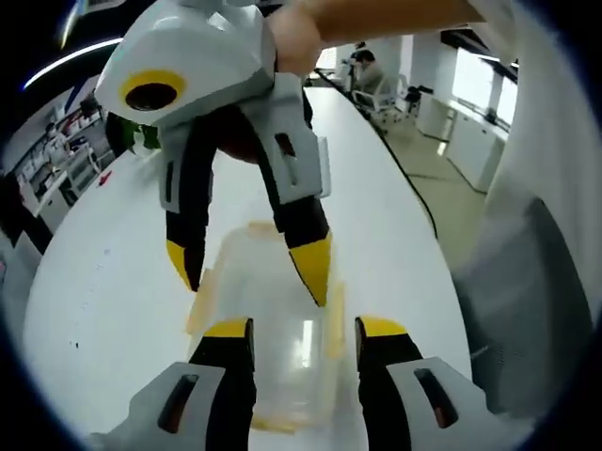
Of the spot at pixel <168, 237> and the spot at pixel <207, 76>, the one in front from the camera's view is the spot at pixel <207, 76>.
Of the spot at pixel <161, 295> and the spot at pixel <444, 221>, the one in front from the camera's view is the spot at pixel <161, 295>.
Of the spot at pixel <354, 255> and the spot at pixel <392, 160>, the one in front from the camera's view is the spot at pixel <354, 255>.
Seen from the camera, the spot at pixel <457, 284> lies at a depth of 22 cm.
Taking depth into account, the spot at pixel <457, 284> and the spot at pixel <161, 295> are 42 cm apart.
